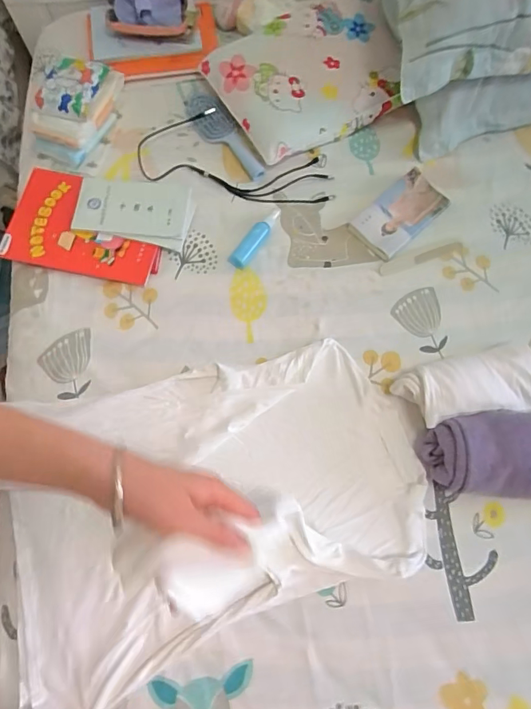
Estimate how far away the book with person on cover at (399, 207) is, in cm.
80.0
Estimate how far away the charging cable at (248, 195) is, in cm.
83.5
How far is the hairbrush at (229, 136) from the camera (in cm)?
84.2
